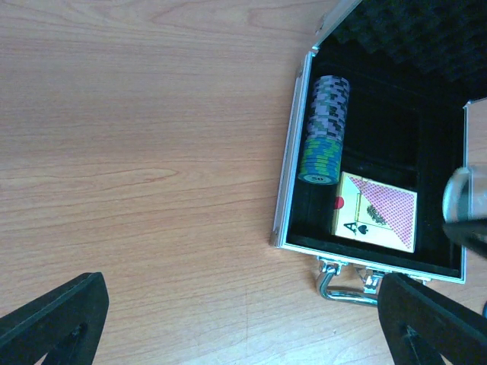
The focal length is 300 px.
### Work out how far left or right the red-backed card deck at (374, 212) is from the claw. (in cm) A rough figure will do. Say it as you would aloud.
Right by thirteen centimetres

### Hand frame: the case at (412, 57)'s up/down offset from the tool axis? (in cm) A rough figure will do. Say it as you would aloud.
Up by six centimetres

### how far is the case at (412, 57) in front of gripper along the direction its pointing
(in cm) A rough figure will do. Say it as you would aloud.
Twenty-seven centimetres

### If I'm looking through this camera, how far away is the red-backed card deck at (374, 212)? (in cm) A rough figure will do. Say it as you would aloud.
Thirty centimetres

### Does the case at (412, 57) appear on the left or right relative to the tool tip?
Right

